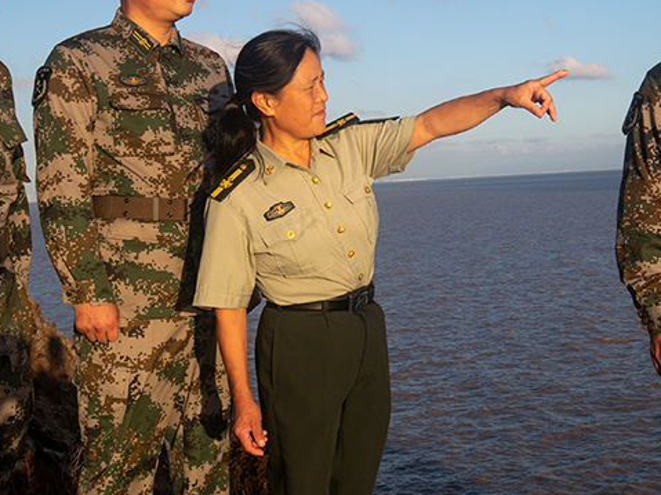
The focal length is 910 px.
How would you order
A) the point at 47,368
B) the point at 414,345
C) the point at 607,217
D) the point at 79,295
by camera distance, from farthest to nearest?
the point at 607,217 → the point at 414,345 → the point at 47,368 → the point at 79,295

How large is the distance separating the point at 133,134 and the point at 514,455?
670cm

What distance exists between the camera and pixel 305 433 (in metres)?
3.57

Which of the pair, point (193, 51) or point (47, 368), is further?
point (47, 368)

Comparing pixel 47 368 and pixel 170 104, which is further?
pixel 47 368

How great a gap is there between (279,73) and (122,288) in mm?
1446

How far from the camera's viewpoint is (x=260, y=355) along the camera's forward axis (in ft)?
12.1

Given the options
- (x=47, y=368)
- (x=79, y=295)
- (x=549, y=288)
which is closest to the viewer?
(x=79, y=295)

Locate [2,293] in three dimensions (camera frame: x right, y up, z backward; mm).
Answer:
(-1365, -187, -4149)

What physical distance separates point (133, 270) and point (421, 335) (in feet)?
41.9

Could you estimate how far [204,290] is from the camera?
3.63 metres

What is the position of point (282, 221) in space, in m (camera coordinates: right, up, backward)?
(-0.18, 0.10, -3.63)

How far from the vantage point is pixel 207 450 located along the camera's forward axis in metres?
4.73

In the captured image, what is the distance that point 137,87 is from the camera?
4.58 metres

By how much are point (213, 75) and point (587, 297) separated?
16.2 metres

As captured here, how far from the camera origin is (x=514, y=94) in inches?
137

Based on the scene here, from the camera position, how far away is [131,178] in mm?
4569

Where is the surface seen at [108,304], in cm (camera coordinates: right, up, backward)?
(-98, -25, -435)

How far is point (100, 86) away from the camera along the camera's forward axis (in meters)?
4.56

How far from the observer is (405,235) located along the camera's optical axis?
45092 millimetres

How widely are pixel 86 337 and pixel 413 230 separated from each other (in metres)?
44.1

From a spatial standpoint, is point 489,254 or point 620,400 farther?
point 489,254

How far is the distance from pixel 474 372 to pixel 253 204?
413 inches
